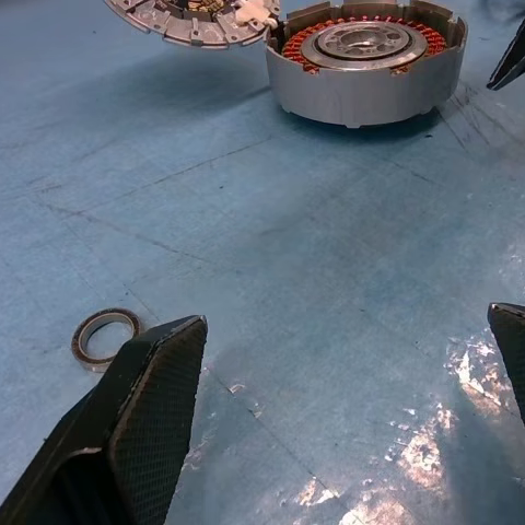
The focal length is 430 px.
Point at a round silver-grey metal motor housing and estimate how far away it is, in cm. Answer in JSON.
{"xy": [385, 82], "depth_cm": 17.4}
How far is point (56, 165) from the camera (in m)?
0.193
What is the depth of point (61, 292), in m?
0.143
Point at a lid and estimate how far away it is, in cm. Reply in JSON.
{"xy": [212, 24], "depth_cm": 20.3}
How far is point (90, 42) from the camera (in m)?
0.286
